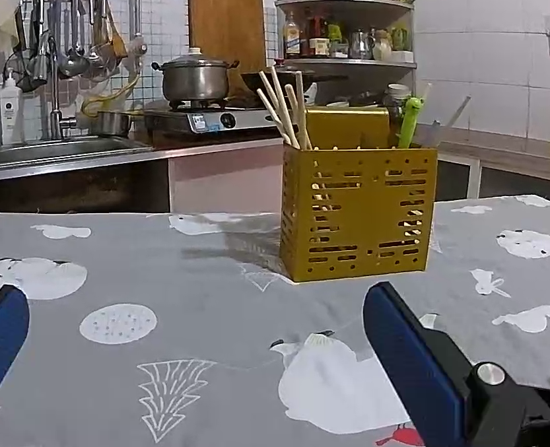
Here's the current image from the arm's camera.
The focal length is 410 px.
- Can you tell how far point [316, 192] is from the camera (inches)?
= 14.9
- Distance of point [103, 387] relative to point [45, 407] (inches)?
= 1.6
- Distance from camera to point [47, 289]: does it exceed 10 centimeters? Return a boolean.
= True
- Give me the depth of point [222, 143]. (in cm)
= 122.8
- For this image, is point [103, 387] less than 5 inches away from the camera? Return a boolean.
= False
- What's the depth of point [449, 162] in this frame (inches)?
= 56.3
